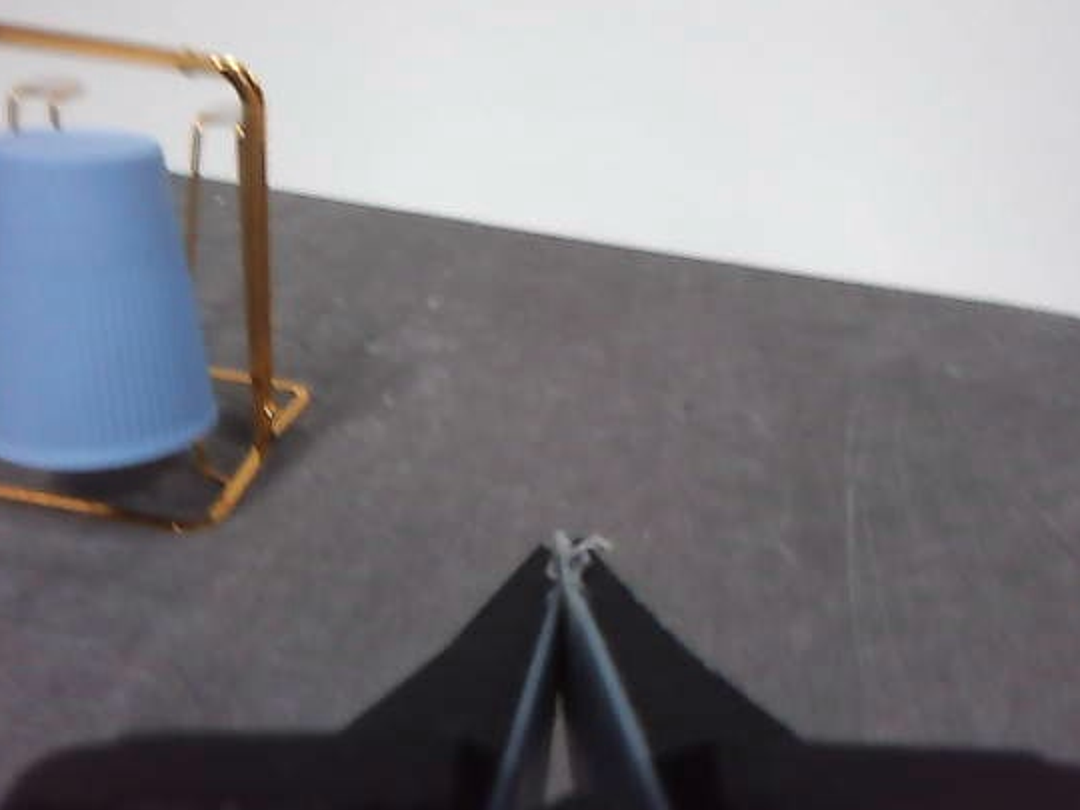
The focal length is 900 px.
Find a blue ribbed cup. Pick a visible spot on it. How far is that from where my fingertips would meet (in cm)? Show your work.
Where the fingertips would meet: at (579, 607), depth ≈ 12.3 cm
Blue ribbed cup: at (91, 345), depth ≈ 30.3 cm
Ahead = object depth - fingertip depth = 30.3 - 12.3 = 18.0 cm
Right of the fingertips ≈ -16.2 cm
Down from the fingertips ≈ -4.5 cm
Distance = sqrt(ahead^2 + right^2 + down^2) = sqrt(18.0^2 + (-16.2)^2 + (-4.5)^2) = 24.6 cm
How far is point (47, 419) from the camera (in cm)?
30.8
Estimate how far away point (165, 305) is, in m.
0.317
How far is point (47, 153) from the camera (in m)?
0.286
